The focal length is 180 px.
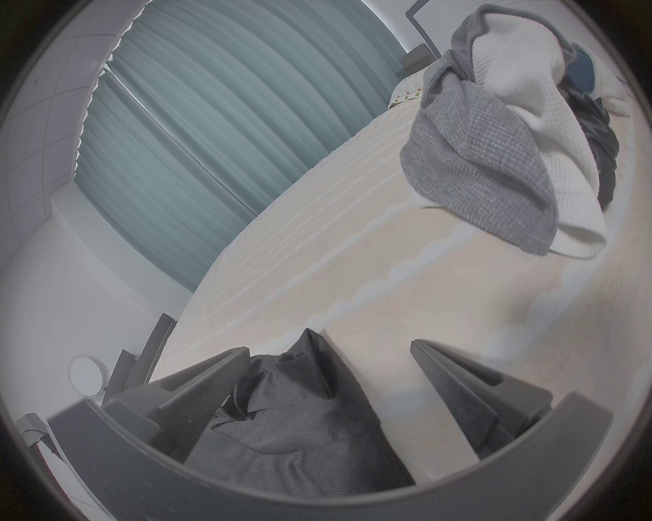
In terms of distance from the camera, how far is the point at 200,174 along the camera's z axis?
1165mm

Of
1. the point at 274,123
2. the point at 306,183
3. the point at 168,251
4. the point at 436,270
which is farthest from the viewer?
the point at 168,251

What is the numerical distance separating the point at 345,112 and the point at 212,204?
1292mm

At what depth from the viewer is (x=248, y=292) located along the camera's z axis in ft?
1.00

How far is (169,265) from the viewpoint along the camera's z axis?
5.695 ft

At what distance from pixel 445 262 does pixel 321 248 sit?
15.1 cm

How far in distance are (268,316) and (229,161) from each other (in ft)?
4.64

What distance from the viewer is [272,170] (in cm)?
121.6

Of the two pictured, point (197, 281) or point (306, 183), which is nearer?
point (306, 183)

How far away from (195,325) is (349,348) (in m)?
0.58

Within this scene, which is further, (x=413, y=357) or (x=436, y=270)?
(x=436, y=270)

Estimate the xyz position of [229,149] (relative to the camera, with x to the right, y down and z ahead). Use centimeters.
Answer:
(-72.3, -83.9, 107.8)

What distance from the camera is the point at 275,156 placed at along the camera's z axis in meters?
1.15

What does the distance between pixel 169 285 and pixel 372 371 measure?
8.836 feet

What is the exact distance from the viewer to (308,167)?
3.988 feet

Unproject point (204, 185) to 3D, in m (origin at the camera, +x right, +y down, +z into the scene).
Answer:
(-1.020, -0.632, 1.225)

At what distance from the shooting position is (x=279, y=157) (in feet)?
3.80

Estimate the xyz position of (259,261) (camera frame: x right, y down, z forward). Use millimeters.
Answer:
(-148, 0, 382)

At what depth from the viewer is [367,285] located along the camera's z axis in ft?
0.46

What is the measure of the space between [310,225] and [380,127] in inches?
19.33

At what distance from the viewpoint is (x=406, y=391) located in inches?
2.90

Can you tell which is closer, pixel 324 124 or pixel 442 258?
pixel 442 258

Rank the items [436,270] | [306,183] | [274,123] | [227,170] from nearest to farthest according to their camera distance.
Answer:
1. [436,270]
2. [306,183]
3. [274,123]
4. [227,170]
